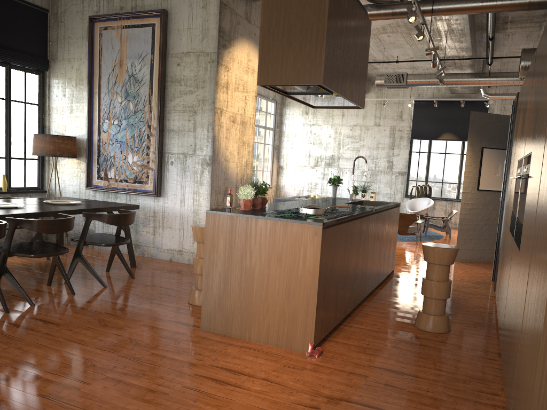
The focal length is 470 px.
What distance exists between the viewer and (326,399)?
142 inches

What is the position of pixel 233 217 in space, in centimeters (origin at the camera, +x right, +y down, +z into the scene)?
(-40, -3, 469)

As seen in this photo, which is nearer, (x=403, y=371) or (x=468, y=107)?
(x=403, y=371)

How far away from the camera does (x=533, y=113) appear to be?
157 inches

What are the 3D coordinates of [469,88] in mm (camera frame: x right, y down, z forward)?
(6356, -4268, 15371)

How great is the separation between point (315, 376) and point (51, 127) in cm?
762

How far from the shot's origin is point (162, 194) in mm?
8226

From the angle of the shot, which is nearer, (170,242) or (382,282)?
(382,282)

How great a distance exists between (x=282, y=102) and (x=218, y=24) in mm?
11761

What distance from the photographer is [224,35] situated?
7729 millimetres

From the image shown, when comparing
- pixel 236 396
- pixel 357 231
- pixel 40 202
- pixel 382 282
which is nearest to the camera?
pixel 236 396

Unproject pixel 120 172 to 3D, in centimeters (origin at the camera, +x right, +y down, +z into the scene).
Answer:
(-275, -86, 849)

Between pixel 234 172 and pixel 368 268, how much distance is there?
3264 mm

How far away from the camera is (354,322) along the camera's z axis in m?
5.51

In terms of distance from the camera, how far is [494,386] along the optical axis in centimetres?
403

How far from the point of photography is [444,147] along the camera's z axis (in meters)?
16.9

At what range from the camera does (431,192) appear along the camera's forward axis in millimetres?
16601

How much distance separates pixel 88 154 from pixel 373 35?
25.5 ft

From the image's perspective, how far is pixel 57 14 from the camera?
350 inches

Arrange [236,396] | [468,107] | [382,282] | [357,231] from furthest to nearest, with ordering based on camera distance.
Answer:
[468,107] → [382,282] → [357,231] → [236,396]

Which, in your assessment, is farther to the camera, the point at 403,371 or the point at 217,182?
the point at 217,182

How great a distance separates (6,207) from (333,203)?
4.44 meters

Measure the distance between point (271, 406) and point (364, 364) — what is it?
1218 mm
